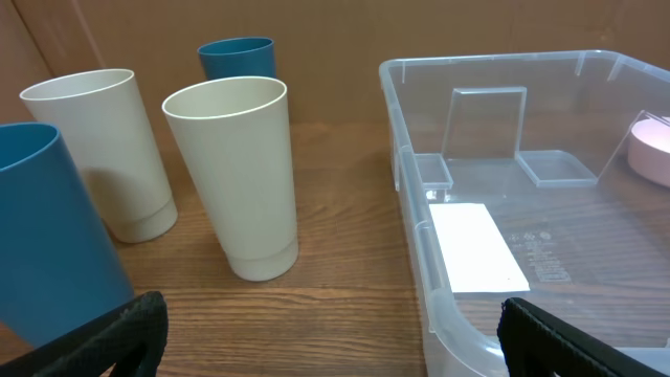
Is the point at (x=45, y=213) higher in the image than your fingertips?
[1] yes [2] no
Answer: [1]
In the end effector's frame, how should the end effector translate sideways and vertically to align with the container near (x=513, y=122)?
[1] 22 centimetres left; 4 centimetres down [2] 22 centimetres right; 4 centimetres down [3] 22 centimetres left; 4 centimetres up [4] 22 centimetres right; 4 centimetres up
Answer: [2]
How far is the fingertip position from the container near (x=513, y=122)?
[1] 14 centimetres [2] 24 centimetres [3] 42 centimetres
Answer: [3]
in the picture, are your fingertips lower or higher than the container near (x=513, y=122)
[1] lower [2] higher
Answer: [1]
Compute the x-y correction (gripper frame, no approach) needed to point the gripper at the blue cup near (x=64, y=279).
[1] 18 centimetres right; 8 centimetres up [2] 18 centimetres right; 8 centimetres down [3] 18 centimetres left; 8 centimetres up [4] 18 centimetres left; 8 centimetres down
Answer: [4]
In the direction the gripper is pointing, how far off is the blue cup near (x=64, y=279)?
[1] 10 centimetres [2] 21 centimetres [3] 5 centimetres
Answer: [1]
